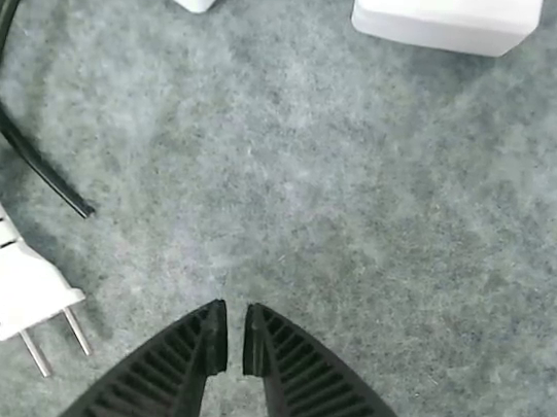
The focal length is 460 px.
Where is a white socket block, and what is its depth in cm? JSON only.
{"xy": [480, 25], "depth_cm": 12.8}
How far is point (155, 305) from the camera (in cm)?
14.5
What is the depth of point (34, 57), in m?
0.138
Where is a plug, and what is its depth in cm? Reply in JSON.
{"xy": [30, 290], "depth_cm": 13.1}
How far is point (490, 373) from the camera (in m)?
0.157
